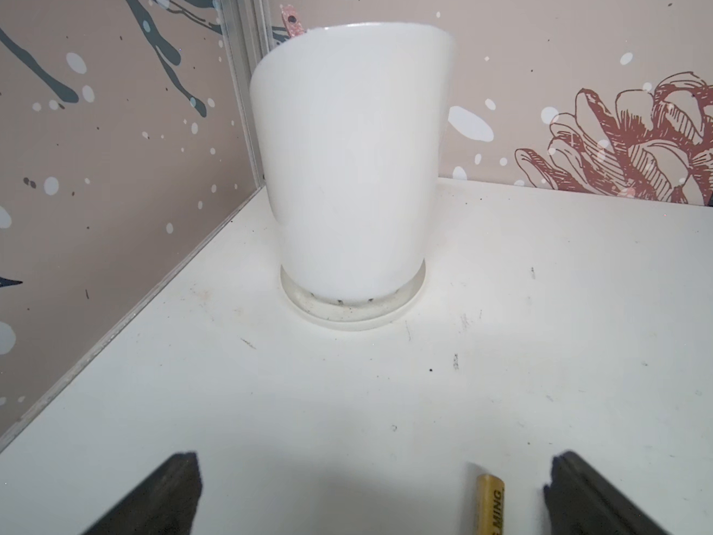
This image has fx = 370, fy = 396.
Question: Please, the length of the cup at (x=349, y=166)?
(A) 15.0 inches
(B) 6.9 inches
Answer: (B)

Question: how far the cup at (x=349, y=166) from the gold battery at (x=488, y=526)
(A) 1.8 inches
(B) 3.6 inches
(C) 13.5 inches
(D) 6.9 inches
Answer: (D)

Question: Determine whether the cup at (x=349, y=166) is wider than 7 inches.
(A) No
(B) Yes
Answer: (A)

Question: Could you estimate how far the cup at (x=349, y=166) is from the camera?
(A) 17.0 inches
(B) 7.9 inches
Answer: (B)

